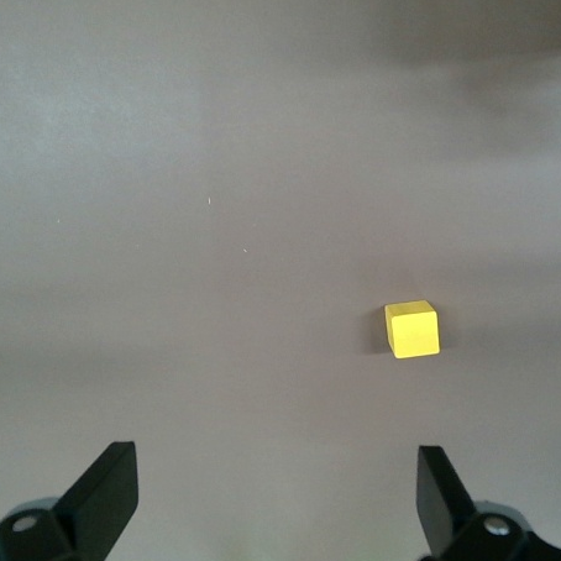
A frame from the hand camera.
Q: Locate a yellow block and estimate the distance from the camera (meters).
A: 412,329, 0.517 m
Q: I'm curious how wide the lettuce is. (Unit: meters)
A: Not found
